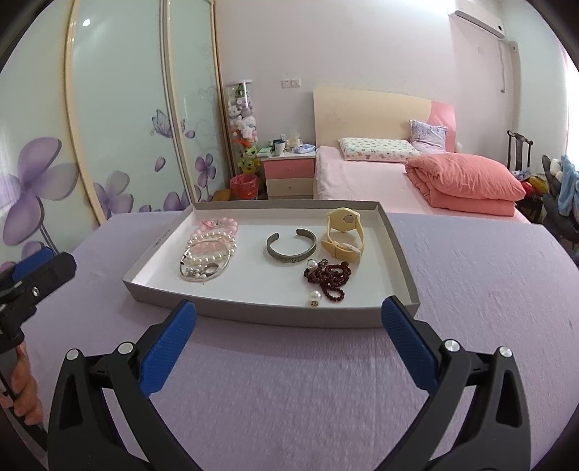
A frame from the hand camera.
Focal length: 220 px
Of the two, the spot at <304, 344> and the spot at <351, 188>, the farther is the spot at <351, 188>.
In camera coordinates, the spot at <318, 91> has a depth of 1.729 meters.
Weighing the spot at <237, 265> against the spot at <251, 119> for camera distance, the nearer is the spot at <237, 265>.
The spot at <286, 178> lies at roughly 1.927 meters from the camera.
